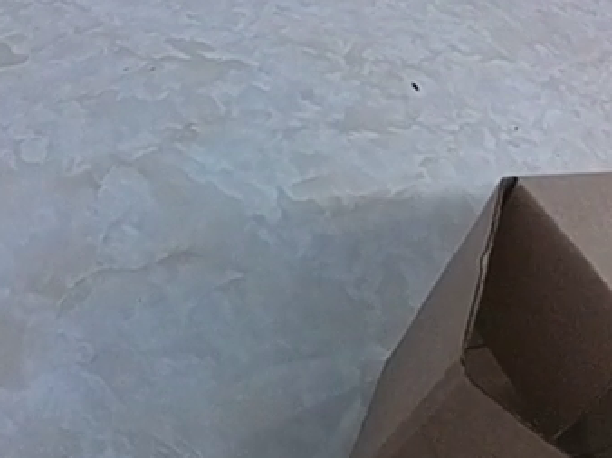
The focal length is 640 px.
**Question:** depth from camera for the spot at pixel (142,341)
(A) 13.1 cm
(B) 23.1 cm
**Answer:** B

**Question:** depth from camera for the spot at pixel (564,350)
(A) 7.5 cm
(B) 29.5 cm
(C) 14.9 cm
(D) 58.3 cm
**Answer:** C

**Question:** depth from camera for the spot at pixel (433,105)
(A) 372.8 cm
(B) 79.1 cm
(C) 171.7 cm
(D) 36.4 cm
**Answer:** D

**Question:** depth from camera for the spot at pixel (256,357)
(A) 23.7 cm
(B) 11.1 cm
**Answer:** A

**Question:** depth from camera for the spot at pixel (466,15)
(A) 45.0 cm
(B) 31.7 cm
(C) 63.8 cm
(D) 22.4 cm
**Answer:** A

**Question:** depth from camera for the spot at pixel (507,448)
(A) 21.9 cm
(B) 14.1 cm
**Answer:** B

